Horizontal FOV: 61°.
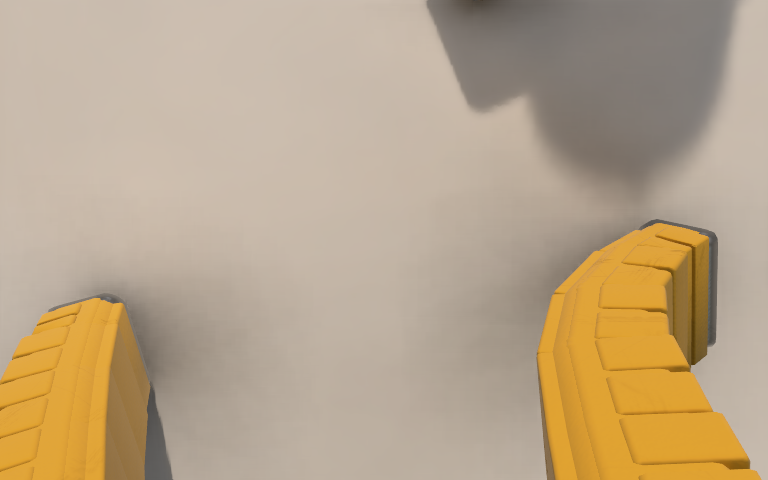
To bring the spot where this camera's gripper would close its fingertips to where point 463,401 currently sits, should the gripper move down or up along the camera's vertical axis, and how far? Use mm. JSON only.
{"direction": "down", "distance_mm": 25}

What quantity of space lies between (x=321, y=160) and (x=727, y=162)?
9.8cm

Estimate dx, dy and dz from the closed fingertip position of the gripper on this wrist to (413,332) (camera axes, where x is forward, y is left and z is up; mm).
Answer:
(0, -10, -7)

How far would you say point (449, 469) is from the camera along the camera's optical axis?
0.173 m

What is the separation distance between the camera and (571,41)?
0.157 meters

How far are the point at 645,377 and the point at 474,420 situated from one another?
8.2cm

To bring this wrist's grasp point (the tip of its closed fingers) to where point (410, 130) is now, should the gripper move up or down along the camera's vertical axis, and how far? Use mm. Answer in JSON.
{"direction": "up", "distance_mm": 43}

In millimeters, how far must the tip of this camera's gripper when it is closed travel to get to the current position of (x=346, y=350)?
14

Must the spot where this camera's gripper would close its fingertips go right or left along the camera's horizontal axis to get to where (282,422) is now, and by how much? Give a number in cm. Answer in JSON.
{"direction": "left", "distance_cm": 2.4}

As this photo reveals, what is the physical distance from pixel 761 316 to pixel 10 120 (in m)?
0.195

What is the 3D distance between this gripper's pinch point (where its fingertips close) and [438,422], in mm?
35

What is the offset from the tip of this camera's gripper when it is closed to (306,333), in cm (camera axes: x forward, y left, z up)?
(0.2, 1.8, -0.8)

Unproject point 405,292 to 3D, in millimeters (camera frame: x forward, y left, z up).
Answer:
(167, -5, -13)

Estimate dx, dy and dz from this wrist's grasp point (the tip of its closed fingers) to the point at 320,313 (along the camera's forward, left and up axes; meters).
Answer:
(0.001, 0.014, -0.002)

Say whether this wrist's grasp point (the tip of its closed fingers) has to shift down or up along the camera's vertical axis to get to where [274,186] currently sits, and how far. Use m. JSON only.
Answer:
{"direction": "up", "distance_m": 0.030}

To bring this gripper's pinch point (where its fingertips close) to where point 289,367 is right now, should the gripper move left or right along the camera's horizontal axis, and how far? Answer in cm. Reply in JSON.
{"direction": "left", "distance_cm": 2.2}

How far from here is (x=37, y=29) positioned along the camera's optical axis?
0.165 metres

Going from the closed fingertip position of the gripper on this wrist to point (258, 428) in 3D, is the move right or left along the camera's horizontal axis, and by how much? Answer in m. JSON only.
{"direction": "left", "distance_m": 0.031}

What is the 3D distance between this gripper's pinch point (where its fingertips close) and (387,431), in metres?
0.034

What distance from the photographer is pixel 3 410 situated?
0.115 meters
